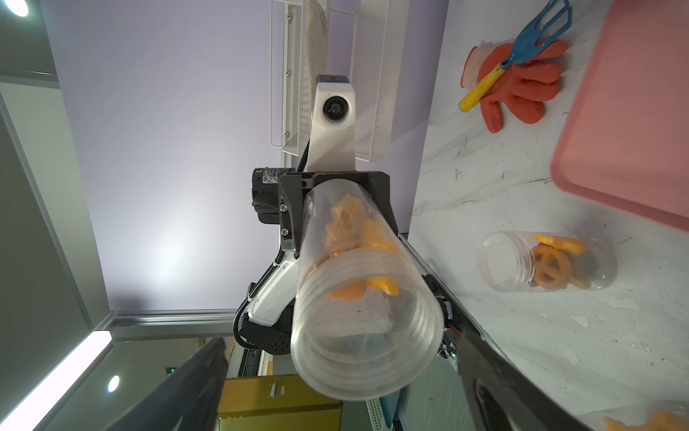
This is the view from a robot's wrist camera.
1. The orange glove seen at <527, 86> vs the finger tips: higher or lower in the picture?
Higher.
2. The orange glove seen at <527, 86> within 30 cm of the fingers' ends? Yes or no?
No.
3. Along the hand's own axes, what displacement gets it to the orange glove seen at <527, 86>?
27.6 cm to the right, 8.2 cm up and 33.8 cm forward.
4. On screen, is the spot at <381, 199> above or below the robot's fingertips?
Above.
